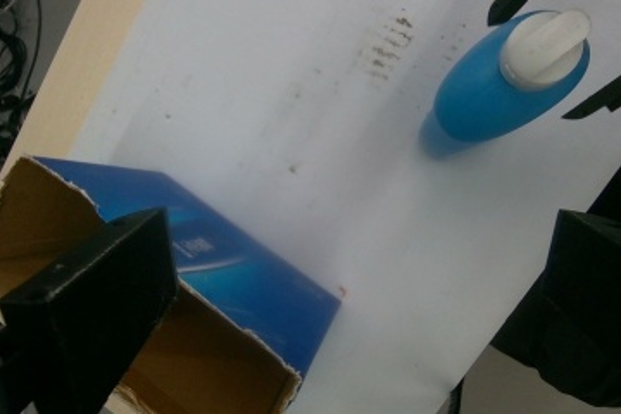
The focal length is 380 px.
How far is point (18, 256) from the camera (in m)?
0.31
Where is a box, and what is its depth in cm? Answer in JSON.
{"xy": [223, 361], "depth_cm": 36.8}
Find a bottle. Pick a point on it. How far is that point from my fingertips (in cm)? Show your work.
Where the fingertips would meet: at (353, 232), depth ≈ 11.4 cm
Bottle: at (520, 71), depth ≈ 17.9 cm
Ahead = object depth - fingertip depth = 17.9 - 11.4 = 6.5 cm
Right of the fingertips ≈ 8.6 cm
Down from the fingertips ≈ -7.3 cm
Distance = √(ahead² + right² + down²) = √(6.5² + 8.6² + (-7.3)²) = 13.0 cm
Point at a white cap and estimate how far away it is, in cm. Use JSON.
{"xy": [545, 42], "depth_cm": 16.8}
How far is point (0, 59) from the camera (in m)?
1.22
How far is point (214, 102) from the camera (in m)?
0.41
